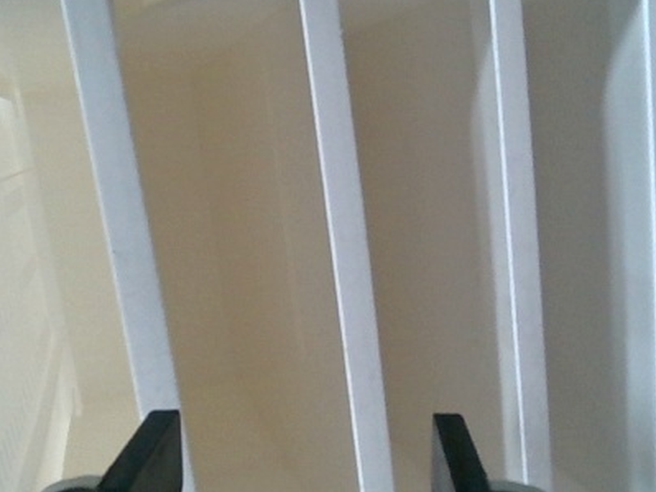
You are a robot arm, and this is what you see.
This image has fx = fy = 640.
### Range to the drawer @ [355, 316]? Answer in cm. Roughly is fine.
21 cm

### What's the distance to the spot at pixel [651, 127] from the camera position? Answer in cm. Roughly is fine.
24 cm

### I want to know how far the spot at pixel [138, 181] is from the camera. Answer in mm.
173 mm

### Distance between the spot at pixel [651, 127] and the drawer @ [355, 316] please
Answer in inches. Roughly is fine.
5 in

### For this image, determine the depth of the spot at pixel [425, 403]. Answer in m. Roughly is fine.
0.30 m

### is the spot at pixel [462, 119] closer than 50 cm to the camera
yes

